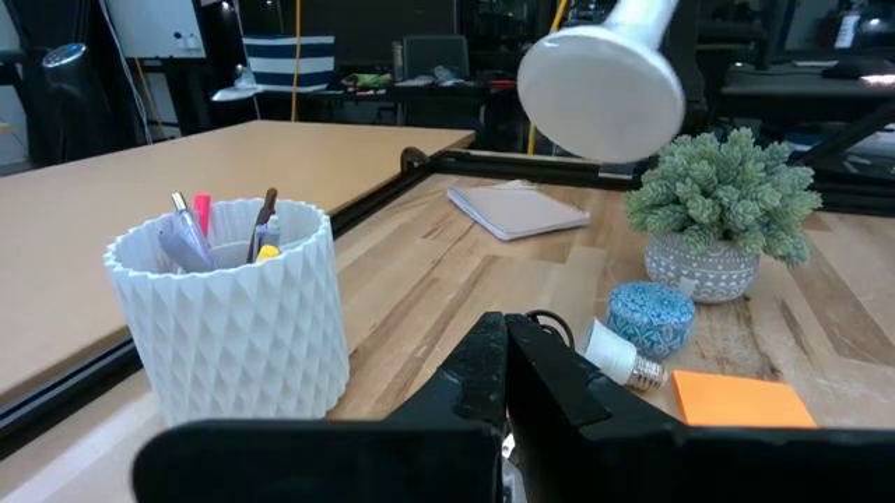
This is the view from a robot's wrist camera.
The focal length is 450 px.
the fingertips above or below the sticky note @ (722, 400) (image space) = above
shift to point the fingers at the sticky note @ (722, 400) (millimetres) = 167 right, then 134 down
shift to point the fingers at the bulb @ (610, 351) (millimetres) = 96 right, then 108 down
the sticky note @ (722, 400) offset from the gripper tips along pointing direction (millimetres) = 149
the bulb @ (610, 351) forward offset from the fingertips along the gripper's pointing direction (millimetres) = 167
